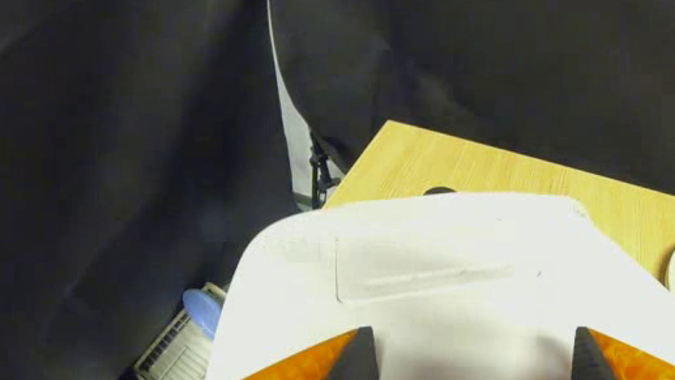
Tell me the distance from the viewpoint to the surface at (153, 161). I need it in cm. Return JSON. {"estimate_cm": 69.2}
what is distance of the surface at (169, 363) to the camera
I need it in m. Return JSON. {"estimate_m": 0.989}
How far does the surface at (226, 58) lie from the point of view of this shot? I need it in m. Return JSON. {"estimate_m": 0.738}
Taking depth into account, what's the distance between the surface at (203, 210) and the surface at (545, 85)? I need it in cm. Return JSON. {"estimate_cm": 72.0}
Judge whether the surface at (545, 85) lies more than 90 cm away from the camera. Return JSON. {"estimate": false}
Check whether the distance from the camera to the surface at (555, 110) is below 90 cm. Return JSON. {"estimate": true}
